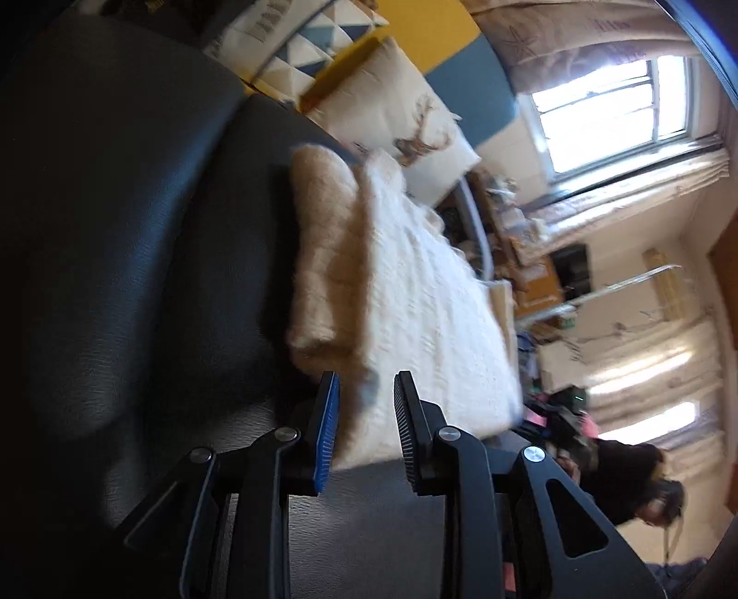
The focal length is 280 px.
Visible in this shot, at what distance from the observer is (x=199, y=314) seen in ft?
0.39

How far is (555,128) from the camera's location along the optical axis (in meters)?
1.00

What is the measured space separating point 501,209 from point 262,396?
143.9cm

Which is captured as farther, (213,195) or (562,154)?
(562,154)

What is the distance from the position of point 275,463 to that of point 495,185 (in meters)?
1.46

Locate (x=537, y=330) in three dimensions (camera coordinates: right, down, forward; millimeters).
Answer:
(1877, 251, 2664)

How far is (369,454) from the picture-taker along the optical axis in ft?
0.41

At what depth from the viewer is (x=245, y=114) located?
177 millimetres

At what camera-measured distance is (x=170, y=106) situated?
0.12m

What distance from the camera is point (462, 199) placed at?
85.7 centimetres

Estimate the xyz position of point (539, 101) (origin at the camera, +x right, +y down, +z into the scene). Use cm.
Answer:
(83.2, -97.7, 88.0)

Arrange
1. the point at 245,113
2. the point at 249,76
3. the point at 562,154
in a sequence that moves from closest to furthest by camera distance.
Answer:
the point at 245,113, the point at 249,76, the point at 562,154

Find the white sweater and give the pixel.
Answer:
[415,295]

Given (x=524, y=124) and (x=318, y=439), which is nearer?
(x=318, y=439)

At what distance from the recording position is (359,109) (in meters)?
0.54

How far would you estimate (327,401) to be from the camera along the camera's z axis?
96mm

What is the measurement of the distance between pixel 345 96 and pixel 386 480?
0.70 m

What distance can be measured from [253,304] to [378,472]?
0.14 meters
